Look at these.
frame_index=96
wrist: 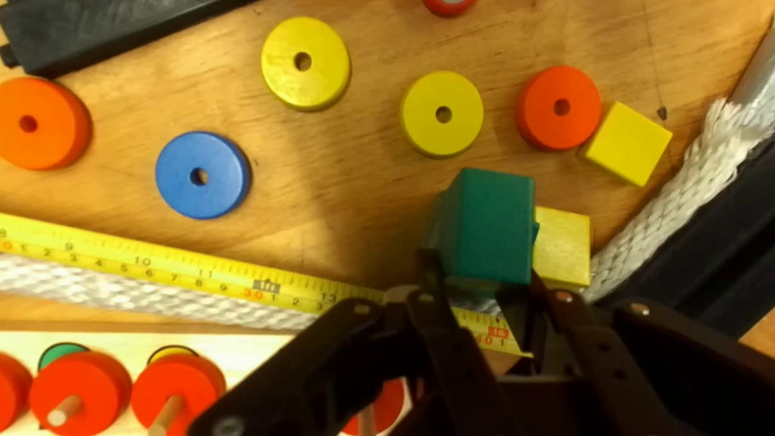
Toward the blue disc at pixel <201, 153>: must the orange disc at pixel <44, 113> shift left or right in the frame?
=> right
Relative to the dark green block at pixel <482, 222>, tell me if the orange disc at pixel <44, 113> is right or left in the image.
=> left
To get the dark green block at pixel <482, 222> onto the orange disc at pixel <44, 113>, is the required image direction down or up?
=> up
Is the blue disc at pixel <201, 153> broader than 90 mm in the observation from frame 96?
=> no
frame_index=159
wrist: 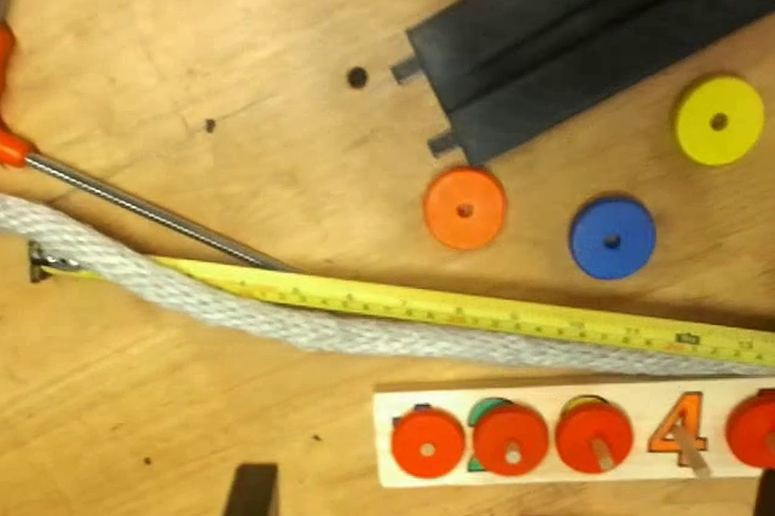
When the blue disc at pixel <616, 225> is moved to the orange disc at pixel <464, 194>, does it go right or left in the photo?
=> left
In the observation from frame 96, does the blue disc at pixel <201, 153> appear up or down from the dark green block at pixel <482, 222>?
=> up
